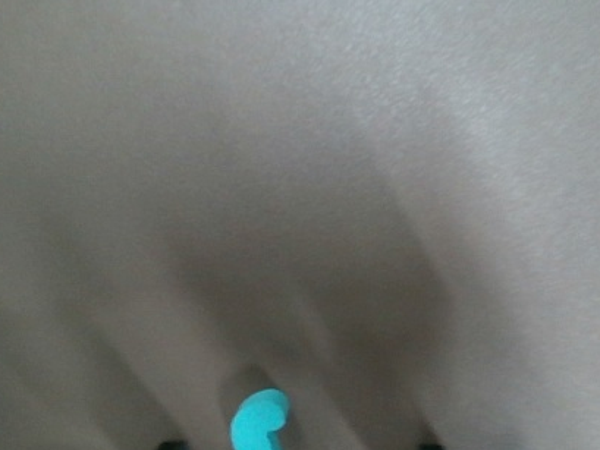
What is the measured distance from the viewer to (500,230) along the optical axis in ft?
0.443

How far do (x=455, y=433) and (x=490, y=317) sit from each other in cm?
3.2

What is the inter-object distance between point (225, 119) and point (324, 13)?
3.4cm

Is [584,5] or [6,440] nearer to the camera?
[584,5]

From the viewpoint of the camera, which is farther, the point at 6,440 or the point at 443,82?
the point at 6,440

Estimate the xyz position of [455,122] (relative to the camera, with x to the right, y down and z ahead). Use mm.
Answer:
(37, -24, 133)

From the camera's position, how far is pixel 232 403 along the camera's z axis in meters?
0.148

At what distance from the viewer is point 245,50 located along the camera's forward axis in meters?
0.136

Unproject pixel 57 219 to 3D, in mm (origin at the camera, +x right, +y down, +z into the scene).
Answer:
(-60, -1, 146)

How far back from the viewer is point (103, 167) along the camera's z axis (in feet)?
0.470

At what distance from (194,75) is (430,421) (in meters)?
0.105

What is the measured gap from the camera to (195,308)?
0.478 ft

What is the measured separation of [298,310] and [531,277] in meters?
0.058

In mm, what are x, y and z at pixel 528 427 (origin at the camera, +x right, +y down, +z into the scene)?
(59, 52, 141)

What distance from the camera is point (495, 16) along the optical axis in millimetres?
129

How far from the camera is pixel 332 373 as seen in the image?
14.4 cm

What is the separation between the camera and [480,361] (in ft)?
0.459

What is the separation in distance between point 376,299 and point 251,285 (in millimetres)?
31

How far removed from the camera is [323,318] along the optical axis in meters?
0.143

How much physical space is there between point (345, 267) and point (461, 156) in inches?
1.52
